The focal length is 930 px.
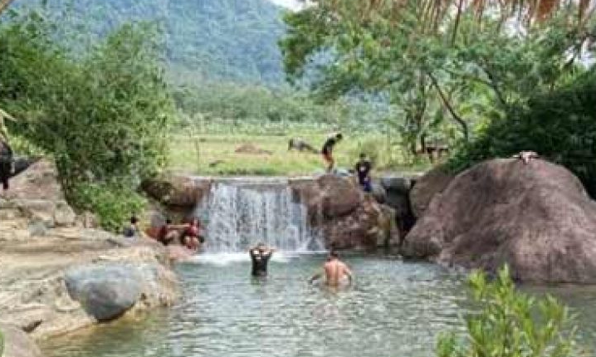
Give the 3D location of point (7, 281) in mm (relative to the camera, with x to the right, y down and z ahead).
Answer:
(-3406, 1208, 11175)

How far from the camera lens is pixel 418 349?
1065cm

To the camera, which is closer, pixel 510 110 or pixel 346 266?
pixel 346 266

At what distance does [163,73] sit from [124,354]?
8964 millimetres

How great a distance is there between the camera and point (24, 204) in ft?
52.0

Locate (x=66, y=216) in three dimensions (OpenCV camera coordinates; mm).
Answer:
(-3971, 652, 16299)

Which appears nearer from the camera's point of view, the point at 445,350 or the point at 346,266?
the point at 445,350

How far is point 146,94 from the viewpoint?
1786cm

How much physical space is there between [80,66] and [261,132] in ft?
101

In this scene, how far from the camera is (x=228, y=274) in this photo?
53.8 ft

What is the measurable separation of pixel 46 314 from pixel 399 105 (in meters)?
18.0

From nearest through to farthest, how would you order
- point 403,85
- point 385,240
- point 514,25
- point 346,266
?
point 514,25, point 346,266, point 385,240, point 403,85

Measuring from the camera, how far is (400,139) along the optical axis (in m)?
30.2

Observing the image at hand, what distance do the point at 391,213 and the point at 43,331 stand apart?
38.4ft

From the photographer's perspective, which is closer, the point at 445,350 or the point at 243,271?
the point at 445,350

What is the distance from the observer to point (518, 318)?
3033mm

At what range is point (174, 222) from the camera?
825 inches

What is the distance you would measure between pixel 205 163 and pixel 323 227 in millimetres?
10255

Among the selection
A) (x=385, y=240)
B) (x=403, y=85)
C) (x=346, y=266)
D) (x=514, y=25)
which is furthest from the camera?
(x=403, y=85)

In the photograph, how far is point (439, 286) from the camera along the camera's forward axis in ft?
49.3

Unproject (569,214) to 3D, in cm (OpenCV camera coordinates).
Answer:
(488, 65, 1643)

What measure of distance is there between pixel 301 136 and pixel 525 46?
2283cm

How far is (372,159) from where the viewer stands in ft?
93.2
